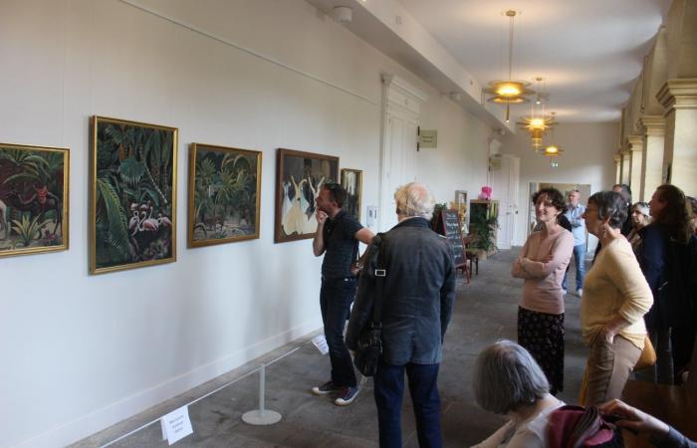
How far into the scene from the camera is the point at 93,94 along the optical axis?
3.69m

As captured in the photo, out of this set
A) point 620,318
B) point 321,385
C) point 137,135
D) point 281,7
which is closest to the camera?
point 620,318

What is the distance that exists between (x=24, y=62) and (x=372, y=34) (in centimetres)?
510

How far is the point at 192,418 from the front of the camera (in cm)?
415

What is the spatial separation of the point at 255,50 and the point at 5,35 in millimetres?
2555

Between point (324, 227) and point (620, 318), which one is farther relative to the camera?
point (324, 227)

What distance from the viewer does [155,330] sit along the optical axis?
4344 millimetres

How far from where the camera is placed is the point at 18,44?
3209mm

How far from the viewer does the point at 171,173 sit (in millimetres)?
4328

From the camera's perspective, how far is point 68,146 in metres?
3.52

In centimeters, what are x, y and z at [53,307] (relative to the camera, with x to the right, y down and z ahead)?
(-178, 50, 351)

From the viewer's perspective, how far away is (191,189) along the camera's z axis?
4.59 metres

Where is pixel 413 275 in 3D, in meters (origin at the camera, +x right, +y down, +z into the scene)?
(0.33, 0.26, 2.93)

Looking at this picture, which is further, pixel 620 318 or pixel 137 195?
pixel 137 195

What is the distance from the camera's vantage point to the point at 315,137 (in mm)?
6664

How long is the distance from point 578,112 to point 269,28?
45.3ft

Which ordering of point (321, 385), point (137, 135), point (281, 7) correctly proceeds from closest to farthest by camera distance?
point (137, 135) < point (321, 385) < point (281, 7)

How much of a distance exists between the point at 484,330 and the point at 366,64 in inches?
153

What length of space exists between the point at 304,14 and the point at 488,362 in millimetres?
5224

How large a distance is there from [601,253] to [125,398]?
10.7 feet

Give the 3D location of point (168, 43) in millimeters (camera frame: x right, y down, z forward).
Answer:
(-1340, -1347, 4340)

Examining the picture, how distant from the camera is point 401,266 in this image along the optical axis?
9.60 ft

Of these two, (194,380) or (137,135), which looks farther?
(194,380)
